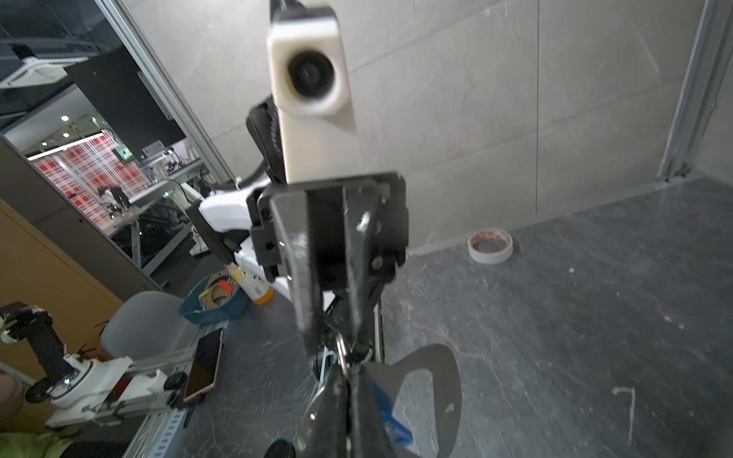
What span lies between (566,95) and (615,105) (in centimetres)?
10.9

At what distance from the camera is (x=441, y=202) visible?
2.267 ft

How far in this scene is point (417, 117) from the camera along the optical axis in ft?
1.911

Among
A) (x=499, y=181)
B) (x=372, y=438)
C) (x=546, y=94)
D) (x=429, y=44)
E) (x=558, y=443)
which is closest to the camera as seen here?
(x=372, y=438)

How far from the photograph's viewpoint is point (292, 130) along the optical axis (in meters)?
0.141

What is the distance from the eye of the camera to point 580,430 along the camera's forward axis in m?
0.326

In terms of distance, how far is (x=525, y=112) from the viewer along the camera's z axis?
566 mm

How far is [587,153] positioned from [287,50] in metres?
0.776

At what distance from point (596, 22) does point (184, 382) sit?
1128 mm

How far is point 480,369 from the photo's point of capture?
420mm

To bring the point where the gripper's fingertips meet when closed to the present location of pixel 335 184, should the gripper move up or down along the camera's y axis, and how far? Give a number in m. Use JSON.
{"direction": "up", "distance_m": 0.074}

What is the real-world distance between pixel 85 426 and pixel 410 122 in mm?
1106

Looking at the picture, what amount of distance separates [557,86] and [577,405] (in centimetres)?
55.3

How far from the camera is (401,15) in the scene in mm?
490

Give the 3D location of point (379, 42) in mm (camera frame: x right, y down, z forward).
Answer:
(59, -350, 514)

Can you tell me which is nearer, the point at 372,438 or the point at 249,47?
the point at 372,438

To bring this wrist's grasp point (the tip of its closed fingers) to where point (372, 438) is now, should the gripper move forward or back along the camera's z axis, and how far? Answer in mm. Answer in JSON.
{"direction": "back", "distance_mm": 33}

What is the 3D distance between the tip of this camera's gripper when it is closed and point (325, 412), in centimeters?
2.6

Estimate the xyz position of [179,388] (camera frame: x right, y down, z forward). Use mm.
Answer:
(-408, 358, 616)

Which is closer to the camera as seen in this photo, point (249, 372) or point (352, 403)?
point (352, 403)

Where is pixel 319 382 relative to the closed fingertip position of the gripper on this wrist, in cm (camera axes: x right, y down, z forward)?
(-5.9, 23.1, 41.1)

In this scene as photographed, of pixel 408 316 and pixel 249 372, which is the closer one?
pixel 408 316

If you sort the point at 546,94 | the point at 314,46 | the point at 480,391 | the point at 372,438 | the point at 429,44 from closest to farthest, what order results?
the point at 372,438 → the point at 314,46 → the point at 480,391 → the point at 429,44 → the point at 546,94

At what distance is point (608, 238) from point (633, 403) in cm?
30.4

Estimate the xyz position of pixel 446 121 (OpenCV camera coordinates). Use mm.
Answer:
(220, -231, 585)

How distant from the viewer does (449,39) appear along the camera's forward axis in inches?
19.90

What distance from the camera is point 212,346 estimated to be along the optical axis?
2.187 ft
